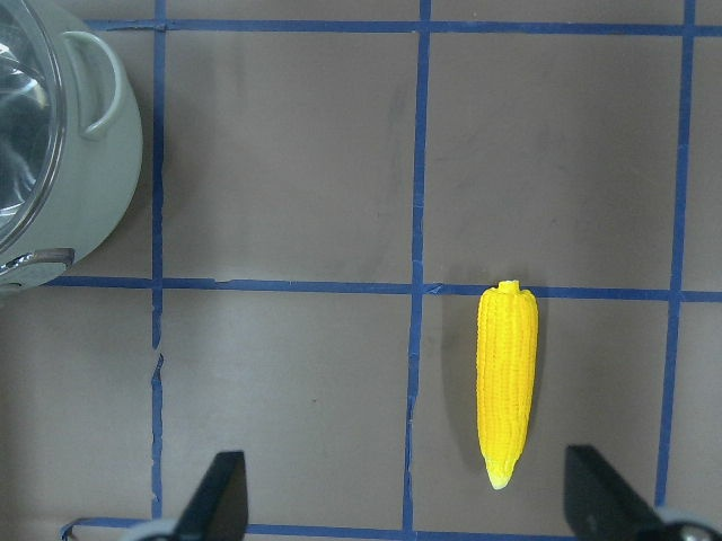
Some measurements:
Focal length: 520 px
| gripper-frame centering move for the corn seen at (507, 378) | Right: 10.8cm; down: 6.2cm. |
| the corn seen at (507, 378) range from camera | 44.5cm. |
